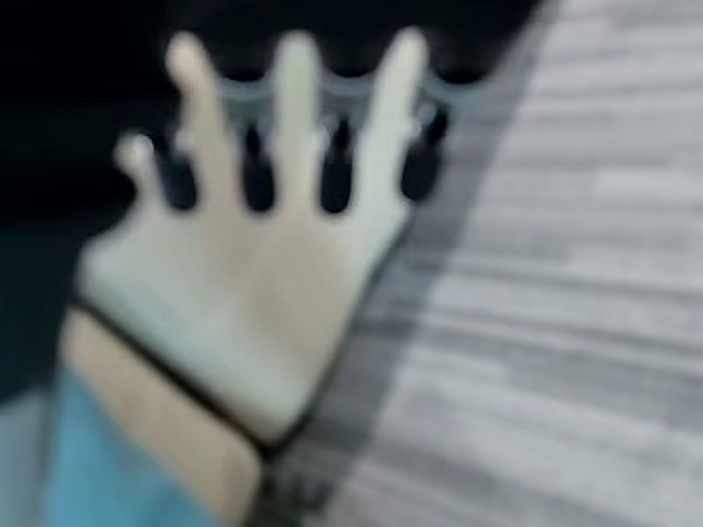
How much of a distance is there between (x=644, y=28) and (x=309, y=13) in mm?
853

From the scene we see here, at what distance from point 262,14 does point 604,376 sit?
51.7 cm

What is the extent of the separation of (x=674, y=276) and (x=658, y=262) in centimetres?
2.1

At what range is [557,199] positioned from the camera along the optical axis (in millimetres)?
661

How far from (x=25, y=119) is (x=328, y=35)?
4.7 centimetres

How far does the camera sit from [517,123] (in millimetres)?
763

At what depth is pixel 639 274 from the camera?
0.569 m

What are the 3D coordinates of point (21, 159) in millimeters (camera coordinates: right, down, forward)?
(-52, -16, 84)

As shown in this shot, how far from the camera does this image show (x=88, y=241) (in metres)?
0.100

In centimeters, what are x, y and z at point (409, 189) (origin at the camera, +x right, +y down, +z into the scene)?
(1.3, -1.7, 12.7)

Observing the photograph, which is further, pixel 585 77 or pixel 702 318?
pixel 585 77

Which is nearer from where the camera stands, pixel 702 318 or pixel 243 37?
pixel 243 37

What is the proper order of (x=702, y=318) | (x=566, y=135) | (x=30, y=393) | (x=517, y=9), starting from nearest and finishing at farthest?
(x=517, y=9) < (x=30, y=393) < (x=702, y=318) < (x=566, y=135)

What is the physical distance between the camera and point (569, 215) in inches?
25.28

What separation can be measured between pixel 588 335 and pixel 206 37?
1.752ft

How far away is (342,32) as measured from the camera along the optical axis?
0.254 feet

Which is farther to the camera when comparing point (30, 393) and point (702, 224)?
point (702, 224)

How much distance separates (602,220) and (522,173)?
0.120 m

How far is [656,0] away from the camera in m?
0.807

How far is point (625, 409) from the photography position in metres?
0.488

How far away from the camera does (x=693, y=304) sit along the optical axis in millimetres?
532

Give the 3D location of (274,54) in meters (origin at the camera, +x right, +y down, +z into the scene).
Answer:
(-0.012, -0.033, 0.090)

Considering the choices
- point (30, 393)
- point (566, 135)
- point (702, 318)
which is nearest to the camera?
point (30, 393)
